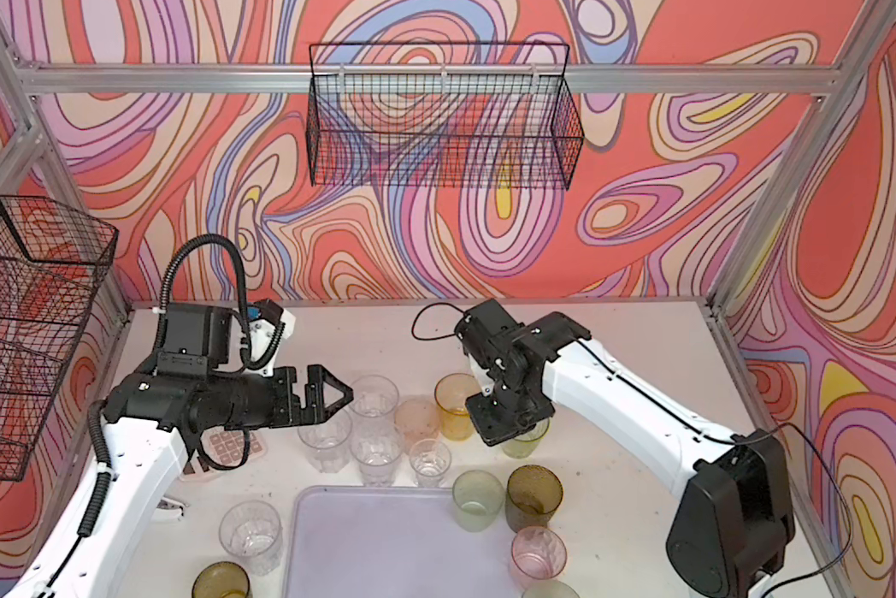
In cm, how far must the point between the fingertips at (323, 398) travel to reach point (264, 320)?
13.2
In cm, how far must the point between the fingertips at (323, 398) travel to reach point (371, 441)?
23.1
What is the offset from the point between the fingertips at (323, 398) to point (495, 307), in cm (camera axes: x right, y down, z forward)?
20.7, -10.9, -4.8
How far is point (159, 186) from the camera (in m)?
1.068
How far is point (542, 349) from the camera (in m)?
0.630
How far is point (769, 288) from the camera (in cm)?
111.9
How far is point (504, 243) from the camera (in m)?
1.166
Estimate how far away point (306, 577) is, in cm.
89.7
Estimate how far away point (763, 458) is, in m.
0.510
